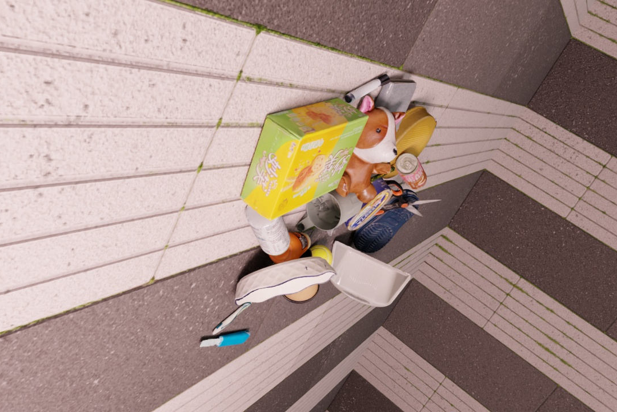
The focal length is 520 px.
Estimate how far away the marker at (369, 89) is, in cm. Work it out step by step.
Opposite edges: (345, 100), (388, 75)
Physical size parallel to the image plane ≈ 9.3 cm
Size in the image = √((388 - 345)² + (100 - 75)²) = 50 px
Distance = focal length × physical size / size in the image = 520 × 9.3 / 50 = 96.7 cm
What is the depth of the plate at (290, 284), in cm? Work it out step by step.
Opposite edges: (234, 295), (333, 269)
Physical size parallel to the image plane ≈ 20.3 cm
Size in the image = √((333 - 234)² + (295 - 269)²) = 102 px
Distance = focal length × physical size / size in the image = 520 × 20.3 / 102 = 103.5 cm
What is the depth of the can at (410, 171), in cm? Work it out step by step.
Opposite edges: (401, 154), (419, 188)
Physical size parallel to the image plane ≈ 9.6 cm
Size in the image = √((419 - 401)² + (188 - 154)²) = 38 px
Distance = focal length × physical size / size in the image = 520 × 9.6 / 38 = 131.4 cm
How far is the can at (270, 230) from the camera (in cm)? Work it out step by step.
Opposite edges: (247, 205), (271, 255)
Physical size parallel to the image plane ≈ 9.8 cm
Size in the image = √((271 - 247)² + (255 - 205)²) = 55 px
Distance = focal length × physical size / size in the image = 520 × 9.8 / 55 = 92.7 cm
